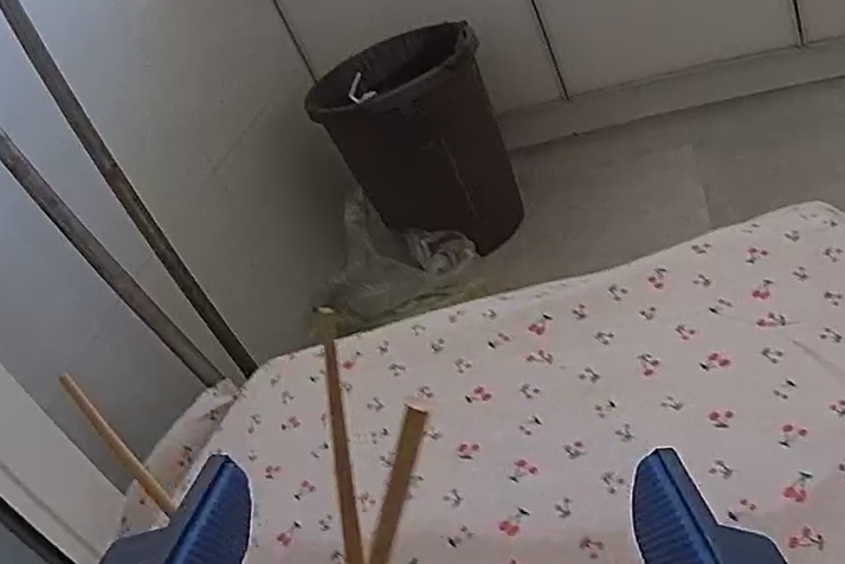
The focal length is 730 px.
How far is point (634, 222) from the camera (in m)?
1.009
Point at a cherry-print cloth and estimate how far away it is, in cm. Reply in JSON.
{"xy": [827, 377], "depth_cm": 36.8}
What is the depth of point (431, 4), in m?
1.101
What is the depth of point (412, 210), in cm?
102.6
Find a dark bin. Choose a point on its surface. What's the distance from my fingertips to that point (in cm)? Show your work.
Where the fingertips would meet: pixel (450, 486), depth ≈ 12.9 cm
Dark bin: pixel (420, 141), depth ≈ 95.2 cm
Forward = object depth − fingertip depth = 95.2 − 12.9 = 82.3 cm
Right of the fingertips ≈ -3.2 cm
Down from the fingertips ≈ -22.5 cm
Total distance = √(forward² + right² + down²) = √(82.3² + (-3.2)² + (-22.5)²) = 85.4 cm
